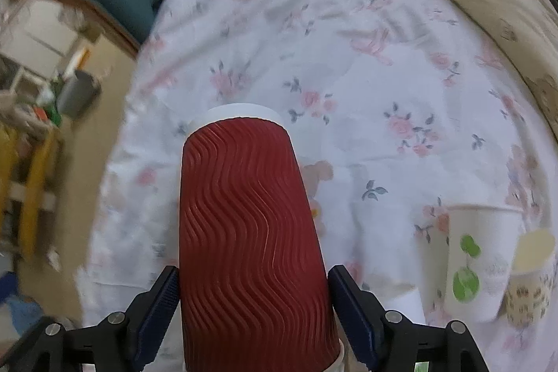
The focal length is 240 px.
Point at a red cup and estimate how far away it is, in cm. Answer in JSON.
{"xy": [259, 318], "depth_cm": 7.8}
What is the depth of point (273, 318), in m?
0.078
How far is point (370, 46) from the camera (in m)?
0.186
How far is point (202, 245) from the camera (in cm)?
9.4
